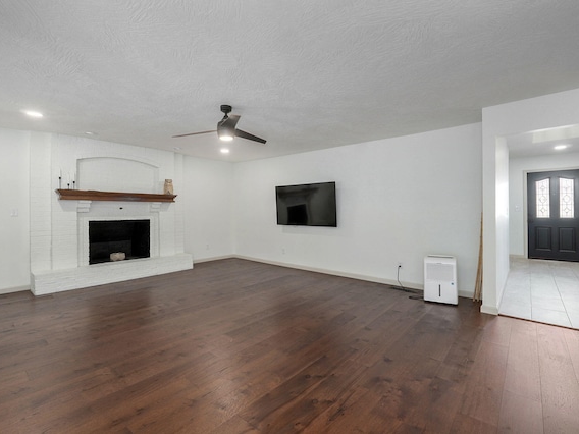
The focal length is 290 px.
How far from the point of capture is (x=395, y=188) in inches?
201

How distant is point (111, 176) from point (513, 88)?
6.40m

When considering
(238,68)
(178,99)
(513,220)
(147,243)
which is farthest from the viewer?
(513,220)

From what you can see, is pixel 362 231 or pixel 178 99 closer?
pixel 178 99

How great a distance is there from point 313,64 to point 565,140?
5.28 meters

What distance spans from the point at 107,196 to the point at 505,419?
611 cm

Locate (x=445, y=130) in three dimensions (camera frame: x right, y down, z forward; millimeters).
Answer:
(2439, -1348, 4582)

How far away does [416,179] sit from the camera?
4.89 m

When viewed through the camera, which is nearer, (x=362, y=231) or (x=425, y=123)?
(x=425, y=123)

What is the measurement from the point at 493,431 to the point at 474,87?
300 centimetres

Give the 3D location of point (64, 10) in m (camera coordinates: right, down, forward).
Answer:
(-1.43, -1.31, 1.76)

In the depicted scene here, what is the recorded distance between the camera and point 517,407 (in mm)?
1995

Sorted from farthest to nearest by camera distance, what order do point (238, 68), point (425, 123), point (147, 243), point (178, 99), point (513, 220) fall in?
point (513, 220) > point (147, 243) > point (425, 123) > point (178, 99) > point (238, 68)

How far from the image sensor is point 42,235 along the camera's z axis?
4722 mm

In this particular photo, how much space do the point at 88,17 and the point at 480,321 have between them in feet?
15.4

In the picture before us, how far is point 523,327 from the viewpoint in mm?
3320

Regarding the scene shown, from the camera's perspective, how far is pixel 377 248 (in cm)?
533

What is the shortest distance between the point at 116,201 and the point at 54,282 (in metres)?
1.75

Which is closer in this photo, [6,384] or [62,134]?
[6,384]

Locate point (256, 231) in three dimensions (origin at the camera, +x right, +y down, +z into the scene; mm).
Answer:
(-871, 383, 7414)

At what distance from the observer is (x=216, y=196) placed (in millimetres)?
7523

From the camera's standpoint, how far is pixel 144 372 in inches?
91.8

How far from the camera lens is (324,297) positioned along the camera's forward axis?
14.4ft
